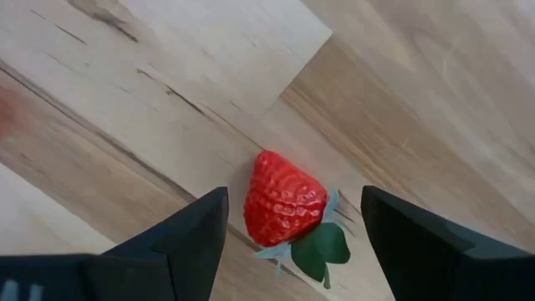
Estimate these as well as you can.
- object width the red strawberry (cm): 2.7
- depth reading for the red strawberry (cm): 9.1
